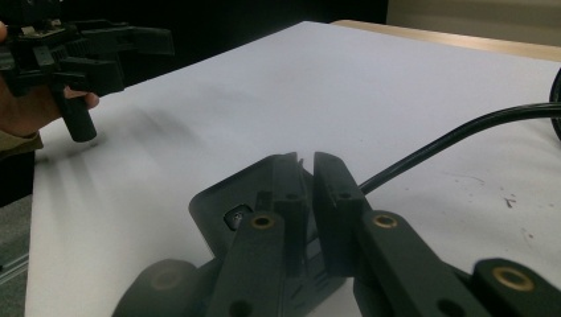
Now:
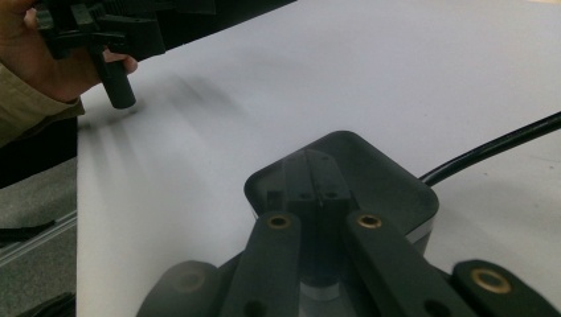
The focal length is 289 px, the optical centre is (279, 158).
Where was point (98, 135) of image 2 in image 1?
[56, 168]
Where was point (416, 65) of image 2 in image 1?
[355, 97]
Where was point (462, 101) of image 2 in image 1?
[391, 127]
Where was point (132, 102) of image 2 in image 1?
[93, 135]
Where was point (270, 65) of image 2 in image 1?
[228, 98]
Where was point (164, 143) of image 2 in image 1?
[123, 173]
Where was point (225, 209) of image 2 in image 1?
[179, 231]
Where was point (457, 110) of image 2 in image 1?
[386, 135]
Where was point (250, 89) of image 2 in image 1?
[209, 120]
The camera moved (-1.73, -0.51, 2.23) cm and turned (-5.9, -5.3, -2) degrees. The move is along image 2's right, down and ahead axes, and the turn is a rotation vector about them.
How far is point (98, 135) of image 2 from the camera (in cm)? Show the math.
Match in image 1: (56, 168)
Lens distortion: small
With the camera's turn undone = (56, 168) rotated by (5.9, 5.3, 2) degrees = (96, 132)
Disparity in y = 132 - 135 = -3 px, too small to triangulate
Depth by eye ~ 29.4 cm
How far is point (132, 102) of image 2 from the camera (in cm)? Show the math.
Match in image 1: (93, 135)
Lens distortion: small
With the camera's turn undone = (93, 135) rotated by (5.9, 5.3, 2) degrees = (128, 101)
Disparity in x = 128 - 132 = -4 px, too small to triangulate
Depth by eye ~ 30.3 cm
